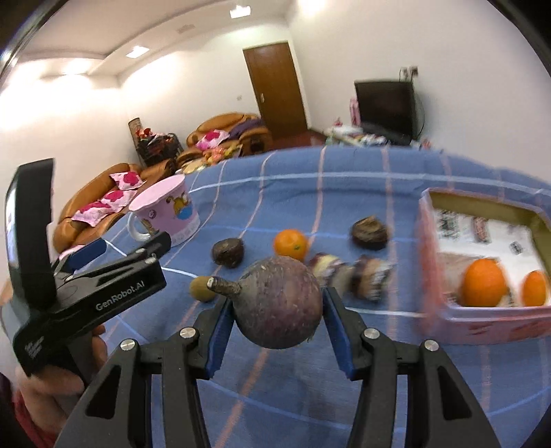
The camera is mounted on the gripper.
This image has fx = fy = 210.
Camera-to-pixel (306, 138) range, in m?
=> About 3.7 metres
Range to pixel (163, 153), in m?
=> About 3.3 metres
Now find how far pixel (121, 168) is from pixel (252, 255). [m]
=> About 3.7 metres
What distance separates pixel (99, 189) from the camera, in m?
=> About 2.0 metres
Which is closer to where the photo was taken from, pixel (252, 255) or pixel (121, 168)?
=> Pixel (252, 255)
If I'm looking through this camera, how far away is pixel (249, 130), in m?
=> About 3.0 metres
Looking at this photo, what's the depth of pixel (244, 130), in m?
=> About 3.1 metres
